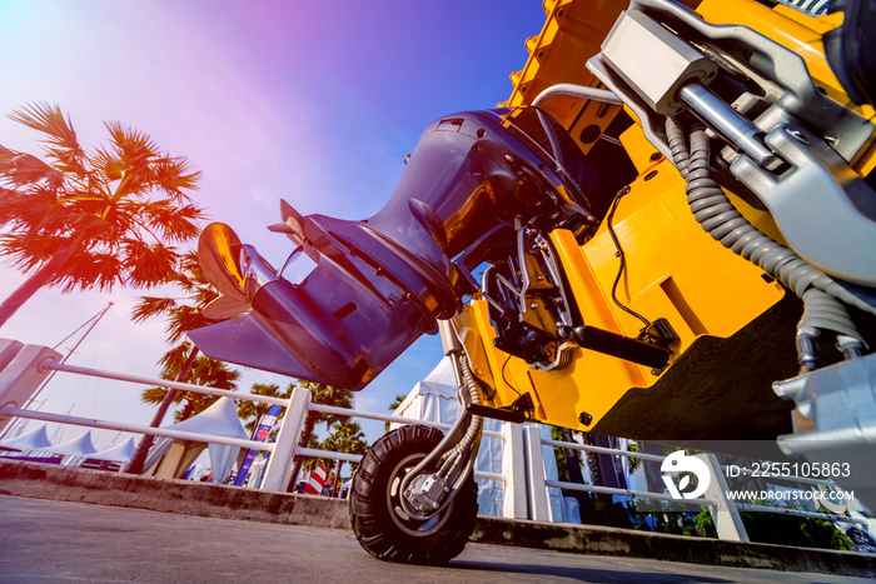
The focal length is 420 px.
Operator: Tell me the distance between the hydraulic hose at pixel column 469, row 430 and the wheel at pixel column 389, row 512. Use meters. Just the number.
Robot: 0.4
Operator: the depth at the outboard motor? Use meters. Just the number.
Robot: 1.4
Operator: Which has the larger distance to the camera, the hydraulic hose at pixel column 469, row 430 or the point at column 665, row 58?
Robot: hydraulic hose at pixel column 469, row 430
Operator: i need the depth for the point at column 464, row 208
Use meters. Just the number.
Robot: 1.6
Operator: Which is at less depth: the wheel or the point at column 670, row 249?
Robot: point at column 670, row 249
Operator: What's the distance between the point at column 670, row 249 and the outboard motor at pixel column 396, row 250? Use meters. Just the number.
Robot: 0.8
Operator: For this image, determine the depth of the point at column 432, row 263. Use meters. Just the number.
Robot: 1.4
